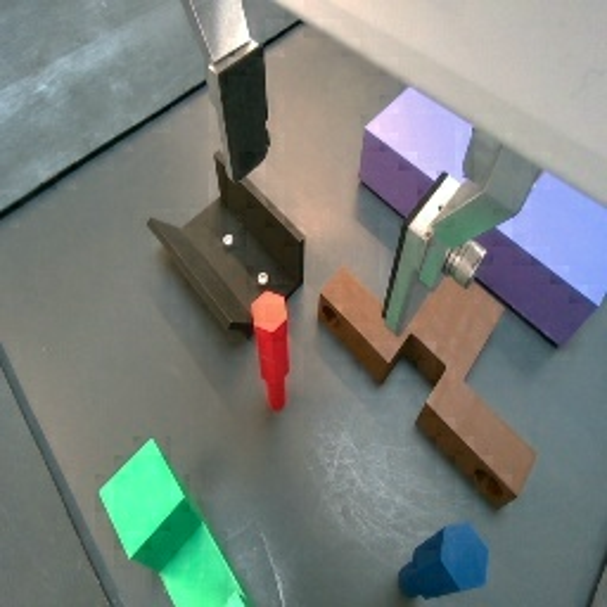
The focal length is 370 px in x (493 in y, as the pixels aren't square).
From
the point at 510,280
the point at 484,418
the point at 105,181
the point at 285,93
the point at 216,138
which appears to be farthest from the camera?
the point at 285,93

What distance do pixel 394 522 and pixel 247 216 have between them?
0.786ft

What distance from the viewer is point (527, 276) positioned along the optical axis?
0.314 m

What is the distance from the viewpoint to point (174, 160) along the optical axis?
43.4 cm

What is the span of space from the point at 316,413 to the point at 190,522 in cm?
12.7

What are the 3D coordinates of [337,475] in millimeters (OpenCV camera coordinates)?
(31, 98, 281)

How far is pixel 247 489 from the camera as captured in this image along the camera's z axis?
10.89 inches

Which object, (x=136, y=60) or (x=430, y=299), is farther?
(x=136, y=60)

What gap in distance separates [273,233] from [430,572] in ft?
0.772

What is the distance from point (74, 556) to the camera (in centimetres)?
24.3

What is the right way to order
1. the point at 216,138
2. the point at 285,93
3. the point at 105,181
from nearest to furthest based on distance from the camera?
the point at 105,181 → the point at 216,138 → the point at 285,93

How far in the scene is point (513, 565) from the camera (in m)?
0.254

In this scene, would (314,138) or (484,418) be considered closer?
(484,418)

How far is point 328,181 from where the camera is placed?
1.374ft

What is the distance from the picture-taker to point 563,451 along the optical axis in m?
0.287

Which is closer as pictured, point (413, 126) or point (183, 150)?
point (413, 126)

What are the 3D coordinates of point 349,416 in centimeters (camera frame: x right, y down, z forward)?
(4.3, 6.9, 30.1)

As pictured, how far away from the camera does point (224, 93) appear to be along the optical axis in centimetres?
13.6

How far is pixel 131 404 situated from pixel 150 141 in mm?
260

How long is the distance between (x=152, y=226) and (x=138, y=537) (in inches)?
8.82

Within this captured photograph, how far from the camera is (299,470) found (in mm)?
283

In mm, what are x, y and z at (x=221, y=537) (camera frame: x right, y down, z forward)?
(-54, 125, 263)

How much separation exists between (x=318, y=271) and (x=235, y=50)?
23.8cm
